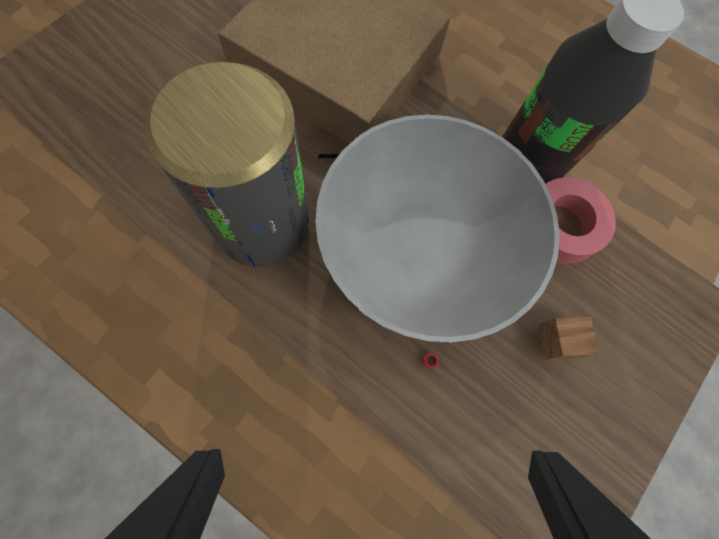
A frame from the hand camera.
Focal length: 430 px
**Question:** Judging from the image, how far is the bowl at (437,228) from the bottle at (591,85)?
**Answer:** Approx. 12.5 cm

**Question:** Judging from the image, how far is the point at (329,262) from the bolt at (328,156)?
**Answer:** Approx. 10.6 cm

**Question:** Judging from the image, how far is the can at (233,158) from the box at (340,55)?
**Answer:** Approx. 16.6 cm

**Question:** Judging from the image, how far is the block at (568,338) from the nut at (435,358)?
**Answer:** Approx. 8.4 cm

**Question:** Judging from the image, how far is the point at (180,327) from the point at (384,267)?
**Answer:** Approx. 14.3 cm

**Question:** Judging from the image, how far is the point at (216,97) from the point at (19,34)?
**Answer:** Approx. 28.1 cm

